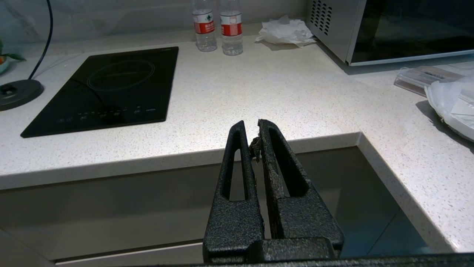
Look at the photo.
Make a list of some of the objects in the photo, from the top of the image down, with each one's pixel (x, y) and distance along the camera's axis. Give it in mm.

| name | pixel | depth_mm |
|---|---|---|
| clear plastic water bottle | [230, 14] | 687 |
| clear plastic water bottle | [203, 16] | 725 |
| crumpled white plastic bag | [284, 30] | 811 |
| silver microwave oven | [359, 32] | 550 |
| clear plastic box | [414, 80] | 554 |
| black induction cooktop | [107, 91] | 621 |
| black round lamp base | [13, 94] | 609 |
| crumpled white plastic bag | [453, 102] | 455 |

